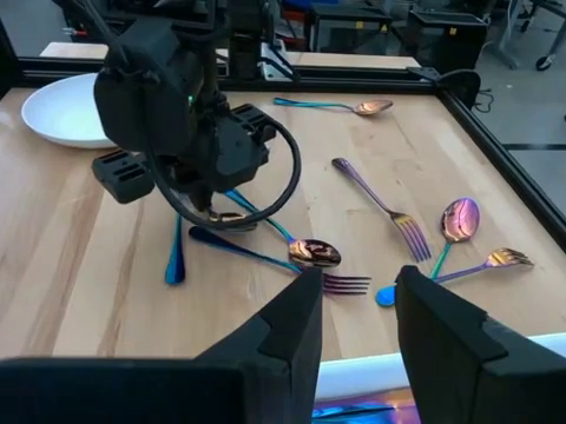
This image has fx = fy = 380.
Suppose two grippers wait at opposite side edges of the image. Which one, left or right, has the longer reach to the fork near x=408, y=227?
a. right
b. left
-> b
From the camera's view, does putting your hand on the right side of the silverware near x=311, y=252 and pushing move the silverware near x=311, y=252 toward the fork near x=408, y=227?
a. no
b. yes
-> a
